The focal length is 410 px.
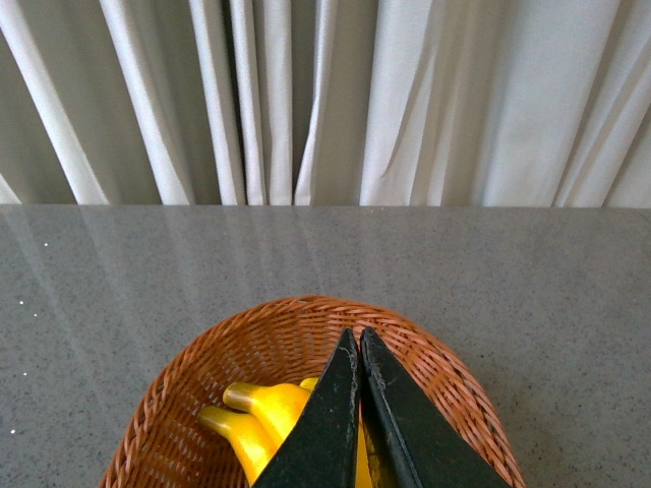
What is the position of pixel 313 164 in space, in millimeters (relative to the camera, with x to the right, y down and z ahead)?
(-16, -116, 556)

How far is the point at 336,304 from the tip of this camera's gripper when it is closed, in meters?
0.238

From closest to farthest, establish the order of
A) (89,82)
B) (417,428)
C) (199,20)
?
(417,428) < (199,20) < (89,82)

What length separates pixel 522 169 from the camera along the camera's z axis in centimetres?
55.2

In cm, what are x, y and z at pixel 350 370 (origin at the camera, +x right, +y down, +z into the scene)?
(0.5, 2.4, 8.0)

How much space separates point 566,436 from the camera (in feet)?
1.025

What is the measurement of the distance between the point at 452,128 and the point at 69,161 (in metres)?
0.535

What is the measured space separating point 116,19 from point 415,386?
554 mm

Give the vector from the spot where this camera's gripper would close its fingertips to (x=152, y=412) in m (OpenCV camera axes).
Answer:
(-0.122, 0.085, 0.163)

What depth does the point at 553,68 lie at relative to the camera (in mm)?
465

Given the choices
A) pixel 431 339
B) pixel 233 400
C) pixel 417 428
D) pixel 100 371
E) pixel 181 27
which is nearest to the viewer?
pixel 417 428

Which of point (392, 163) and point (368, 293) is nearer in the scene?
point (368, 293)

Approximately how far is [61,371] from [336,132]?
412mm

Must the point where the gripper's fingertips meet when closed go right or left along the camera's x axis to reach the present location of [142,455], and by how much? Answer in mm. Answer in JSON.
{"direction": "left", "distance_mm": 121}

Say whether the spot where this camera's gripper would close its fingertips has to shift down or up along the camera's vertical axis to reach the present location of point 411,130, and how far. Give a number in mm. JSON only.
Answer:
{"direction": "up", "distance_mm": 172}

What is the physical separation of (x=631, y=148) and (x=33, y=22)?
2.519 feet

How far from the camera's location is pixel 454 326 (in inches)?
16.03

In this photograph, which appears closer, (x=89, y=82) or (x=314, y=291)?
(x=314, y=291)

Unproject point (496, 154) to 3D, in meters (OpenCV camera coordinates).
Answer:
(0.233, -0.129, 0.550)

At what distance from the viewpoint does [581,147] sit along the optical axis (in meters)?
0.529

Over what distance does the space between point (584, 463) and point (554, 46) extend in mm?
422

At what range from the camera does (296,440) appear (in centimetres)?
6.3

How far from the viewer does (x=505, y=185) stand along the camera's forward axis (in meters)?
0.572

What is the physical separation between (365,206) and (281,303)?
29.7 centimetres

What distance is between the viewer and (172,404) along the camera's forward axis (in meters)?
0.281

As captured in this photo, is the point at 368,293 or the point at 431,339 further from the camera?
the point at 368,293

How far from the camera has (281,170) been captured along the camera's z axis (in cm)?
56.9
